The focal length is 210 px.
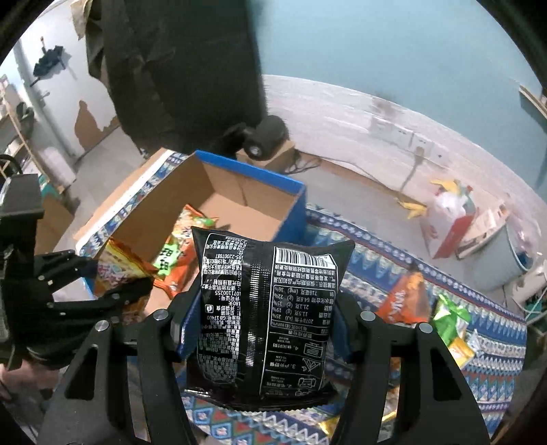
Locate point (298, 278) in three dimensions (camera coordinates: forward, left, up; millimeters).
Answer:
(90, -15, -25)

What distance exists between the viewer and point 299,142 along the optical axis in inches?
37.95

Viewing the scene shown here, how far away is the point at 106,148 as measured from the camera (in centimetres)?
157.5

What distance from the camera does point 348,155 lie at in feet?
2.761

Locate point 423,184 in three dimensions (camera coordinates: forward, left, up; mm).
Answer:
(678, -654, 153)

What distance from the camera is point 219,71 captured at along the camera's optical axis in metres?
0.610

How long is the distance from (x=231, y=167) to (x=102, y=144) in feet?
7.386

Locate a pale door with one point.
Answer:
(85, 119)

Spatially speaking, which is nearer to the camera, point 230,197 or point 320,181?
point 230,197

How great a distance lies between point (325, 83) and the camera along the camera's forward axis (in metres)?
0.654

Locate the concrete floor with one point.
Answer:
(342, 185)

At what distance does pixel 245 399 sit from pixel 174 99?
2.403 ft

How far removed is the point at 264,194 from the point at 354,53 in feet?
2.040

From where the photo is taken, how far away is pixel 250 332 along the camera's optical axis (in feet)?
0.274

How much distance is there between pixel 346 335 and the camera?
0.068 metres

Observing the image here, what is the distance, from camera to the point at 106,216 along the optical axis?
445 mm

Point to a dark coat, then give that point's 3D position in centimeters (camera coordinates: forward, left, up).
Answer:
[177, 65], at (48.0, 26.8, 48.4)

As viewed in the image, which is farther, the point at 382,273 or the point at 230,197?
the point at 230,197

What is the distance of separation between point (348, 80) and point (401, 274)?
0.672 meters

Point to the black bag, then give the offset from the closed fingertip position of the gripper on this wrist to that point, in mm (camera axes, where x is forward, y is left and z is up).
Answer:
(270, 308), offset (-44, -1, -1)

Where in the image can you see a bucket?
[495,253]

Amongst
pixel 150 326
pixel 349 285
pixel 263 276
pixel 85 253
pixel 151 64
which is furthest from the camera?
pixel 151 64
